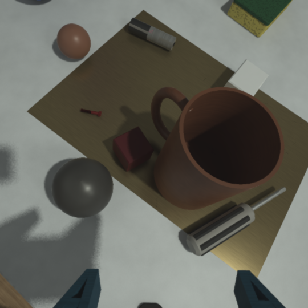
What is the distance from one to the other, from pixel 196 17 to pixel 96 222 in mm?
332

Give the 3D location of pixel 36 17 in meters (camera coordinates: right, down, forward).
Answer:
(-0.157, -0.182, 0.329)

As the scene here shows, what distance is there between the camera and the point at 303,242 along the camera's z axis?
0.930 feet

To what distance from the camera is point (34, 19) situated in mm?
328

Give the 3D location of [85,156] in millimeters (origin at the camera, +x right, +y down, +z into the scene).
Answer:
(-77, 2, 275)

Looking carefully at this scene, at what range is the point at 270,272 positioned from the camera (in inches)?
10.47

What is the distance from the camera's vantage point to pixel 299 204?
0.30 metres

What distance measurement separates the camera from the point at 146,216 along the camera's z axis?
0.26 m

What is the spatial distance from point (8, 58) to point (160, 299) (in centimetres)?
32.3

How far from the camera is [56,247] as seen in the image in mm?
240

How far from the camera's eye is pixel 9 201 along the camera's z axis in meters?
0.25

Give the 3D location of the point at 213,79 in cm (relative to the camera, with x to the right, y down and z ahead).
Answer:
(8.3, -10.4, 34.3)

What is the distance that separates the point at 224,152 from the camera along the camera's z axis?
27.4 cm

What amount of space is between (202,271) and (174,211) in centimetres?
6.6

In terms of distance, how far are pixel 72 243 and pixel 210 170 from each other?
0.17 meters

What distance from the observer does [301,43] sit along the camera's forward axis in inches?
15.68
